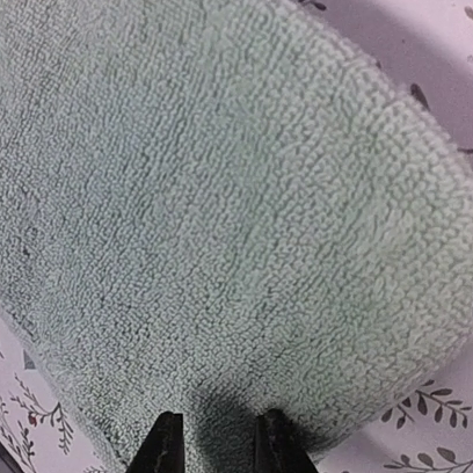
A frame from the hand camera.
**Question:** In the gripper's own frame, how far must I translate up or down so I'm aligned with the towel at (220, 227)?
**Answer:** up 50 millimeters

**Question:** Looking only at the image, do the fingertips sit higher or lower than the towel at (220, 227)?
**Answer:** lower

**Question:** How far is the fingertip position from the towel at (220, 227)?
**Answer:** 52 millimeters

